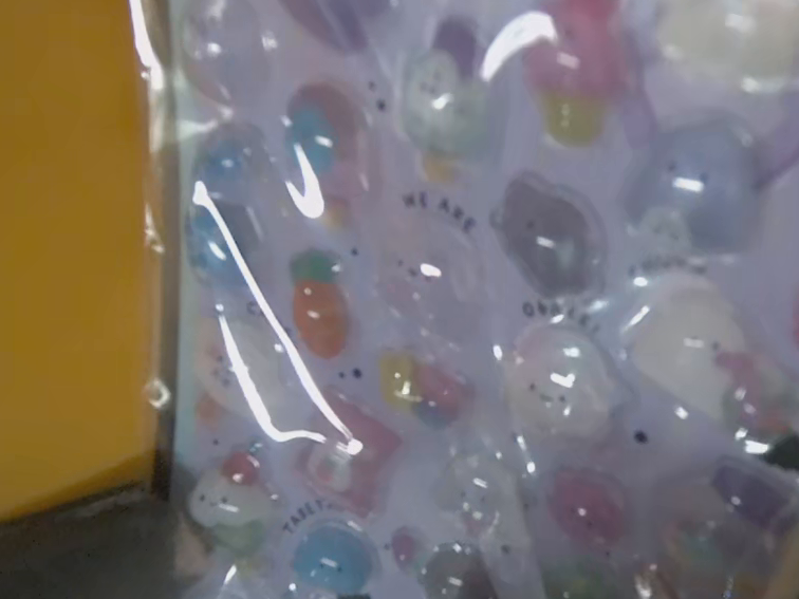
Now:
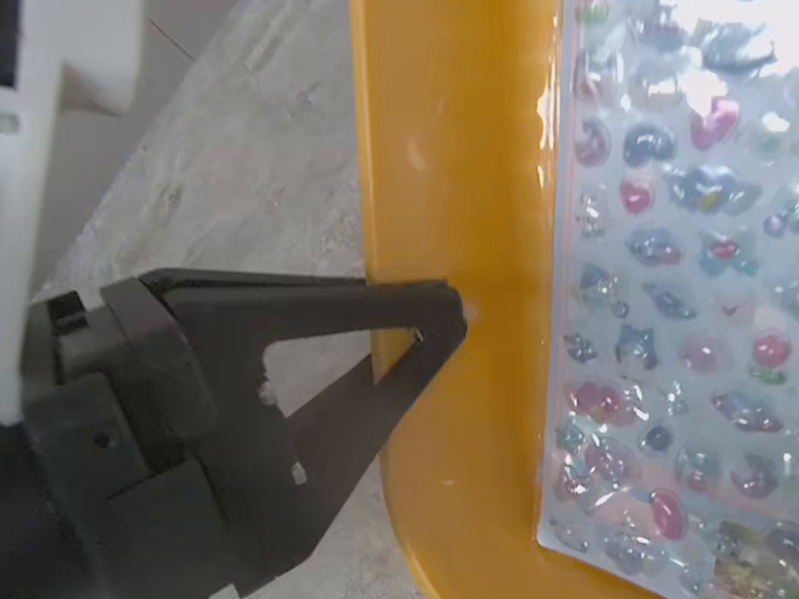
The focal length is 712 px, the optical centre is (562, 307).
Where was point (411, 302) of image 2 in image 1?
moved
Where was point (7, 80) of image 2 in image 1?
moved
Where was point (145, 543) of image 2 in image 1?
moved
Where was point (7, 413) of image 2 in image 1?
moved
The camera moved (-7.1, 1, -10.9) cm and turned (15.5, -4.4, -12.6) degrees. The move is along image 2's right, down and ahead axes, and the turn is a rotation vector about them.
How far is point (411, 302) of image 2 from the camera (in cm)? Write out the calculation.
In image 1: it moved, so can't triangulate
Depth ≈ 19.3 cm
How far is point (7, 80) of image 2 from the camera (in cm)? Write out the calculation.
In image 1: it moved, so can't triangulate
Depth ≈ 13.1 cm
